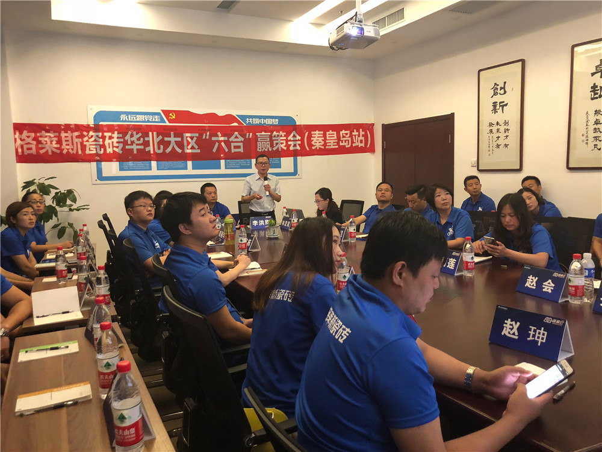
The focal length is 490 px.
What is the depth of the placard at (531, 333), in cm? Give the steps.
Edges: (490, 328), (573, 348)
Physical size ≈ 30.3 cm
Size in the image = √((573 − 490)² + (348 − 328)²) = 85 px
Distance from the camera = focal length × physical size / size in the image = 490 × 30.3 / 85 = 174.7 cm
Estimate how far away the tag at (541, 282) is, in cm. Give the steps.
Edges: (518, 282), (566, 292)
Physical size ≈ 24.7 cm
Size in the image = √((566 − 518)² + (292 − 282)²) = 49 px
Distance from the camera = focal length × physical size / size in the image = 490 × 24.7 / 49 = 247.0 cm
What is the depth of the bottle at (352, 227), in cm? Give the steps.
Edges: (352, 215), (352, 242)
Physical size ≈ 24.1 cm
Size in the image = 242 − 215 = 27 px
Distance from the camera = focal length × physical size / size in the image = 490 × 24.1 / 27 = 437.4 cm
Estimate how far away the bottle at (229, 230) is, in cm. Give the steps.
Edges: (229, 216), (230, 245)
Physical size ≈ 26.2 cm
Size in the image = √((230 − 229)² + (245 − 216)²) = 29 px
Distance from the camera = focal length × physical size / size in the image = 490 × 26.2 / 29 = 442.7 cm
